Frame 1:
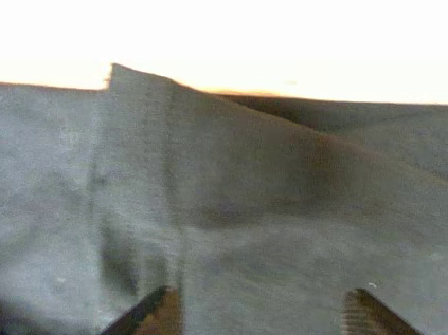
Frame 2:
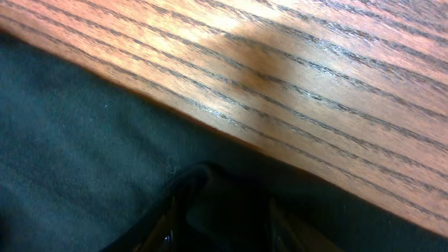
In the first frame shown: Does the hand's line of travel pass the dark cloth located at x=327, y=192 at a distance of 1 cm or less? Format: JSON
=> {"estimate": false}
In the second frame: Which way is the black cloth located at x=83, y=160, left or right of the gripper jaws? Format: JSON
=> {"estimate": "left"}
